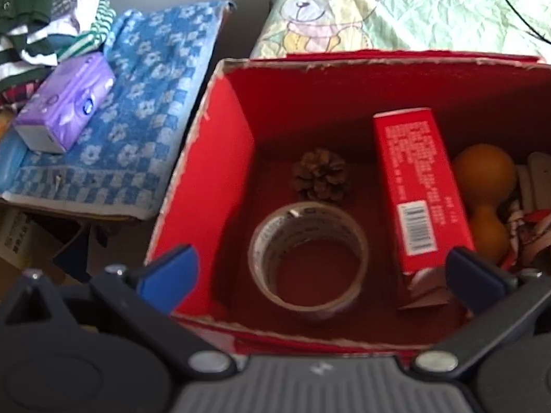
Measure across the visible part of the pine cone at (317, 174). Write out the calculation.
Real size ≈ 4.8 cm
Endpoints: (292, 174), (348, 174)
Size in the image = 348 - 292 = 56 px
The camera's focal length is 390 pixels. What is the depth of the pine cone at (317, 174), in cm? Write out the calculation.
Depth = focal length · real size / size in the image = 390 · 4.8 / 56 = 33.4 cm
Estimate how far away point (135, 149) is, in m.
0.480
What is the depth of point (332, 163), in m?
0.336
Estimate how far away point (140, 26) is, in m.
0.681
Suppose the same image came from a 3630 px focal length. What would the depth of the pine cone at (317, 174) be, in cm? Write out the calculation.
Depth = focal length · real size / size in the image = 3630 · 4.8 / 56 = 311.1 cm
